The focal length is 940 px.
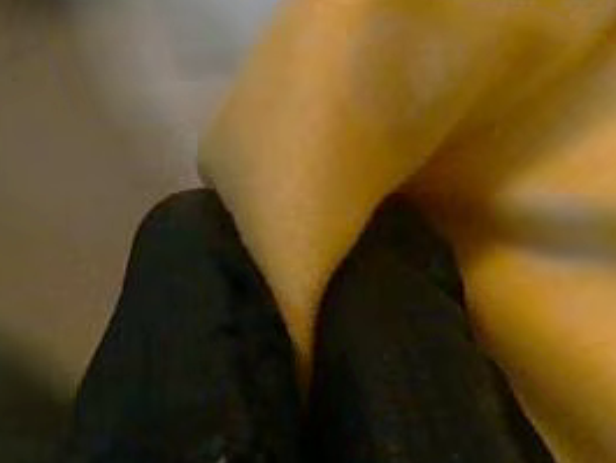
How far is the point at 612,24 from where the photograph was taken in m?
0.088

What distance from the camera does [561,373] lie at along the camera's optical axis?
0.287ft

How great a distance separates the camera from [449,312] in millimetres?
69

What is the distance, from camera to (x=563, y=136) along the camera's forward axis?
0.293ft

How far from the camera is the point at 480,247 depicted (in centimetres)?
9.1

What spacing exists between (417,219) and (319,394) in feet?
0.056

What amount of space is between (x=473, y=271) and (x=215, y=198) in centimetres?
2.9

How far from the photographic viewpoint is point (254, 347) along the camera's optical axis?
2.60 inches

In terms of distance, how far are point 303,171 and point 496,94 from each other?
0.075ft

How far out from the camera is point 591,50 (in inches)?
3.46

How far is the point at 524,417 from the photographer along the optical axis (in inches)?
2.69

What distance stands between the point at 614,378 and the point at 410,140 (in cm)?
2.9

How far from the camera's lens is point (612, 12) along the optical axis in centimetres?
8.7

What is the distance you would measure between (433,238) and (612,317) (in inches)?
0.94

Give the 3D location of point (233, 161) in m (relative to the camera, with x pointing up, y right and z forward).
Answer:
(0.005, -0.006, 0.073)

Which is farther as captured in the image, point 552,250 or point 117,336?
point 552,250

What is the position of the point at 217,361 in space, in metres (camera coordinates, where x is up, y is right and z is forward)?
(-0.009, -0.006, 0.063)

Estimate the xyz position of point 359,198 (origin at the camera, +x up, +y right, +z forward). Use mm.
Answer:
(2, 4, 71)
